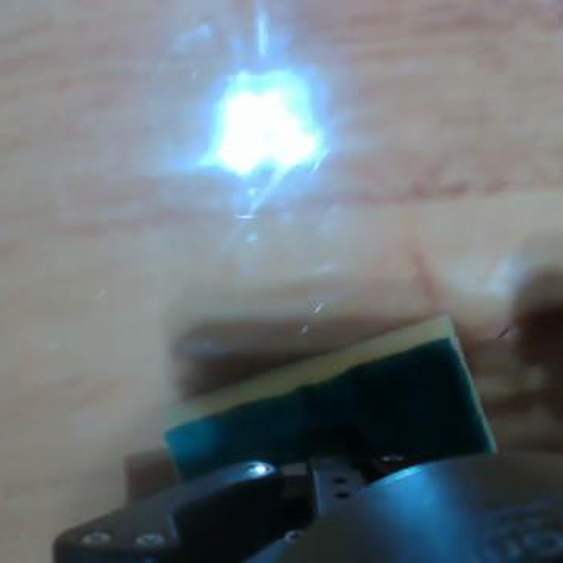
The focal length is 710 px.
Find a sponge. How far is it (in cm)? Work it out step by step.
Position in the image: (376, 399)
Edges: (180, 477), (470, 382)
Span in pixels = √((470 − 180)² + (477 − 382)²) = 305 px
True span ≈ 8.7 cm
Depth = focal length × true span ÷ span in pixels = 710 × 8.7 ÷ 305 = 20.3 cm
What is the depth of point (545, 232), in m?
0.23
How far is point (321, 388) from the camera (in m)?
0.20
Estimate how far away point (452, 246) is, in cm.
23.2
